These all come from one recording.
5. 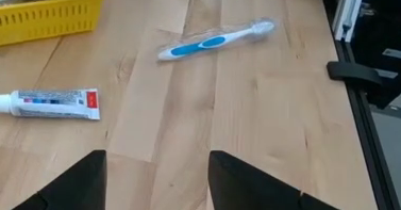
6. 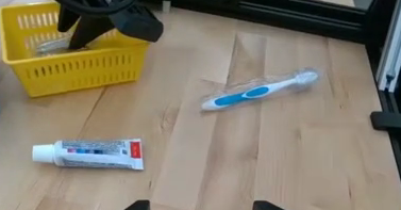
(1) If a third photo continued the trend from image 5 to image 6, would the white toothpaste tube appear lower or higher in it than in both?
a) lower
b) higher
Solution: a
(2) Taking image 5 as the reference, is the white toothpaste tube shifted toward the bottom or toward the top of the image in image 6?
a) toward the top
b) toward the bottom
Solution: b
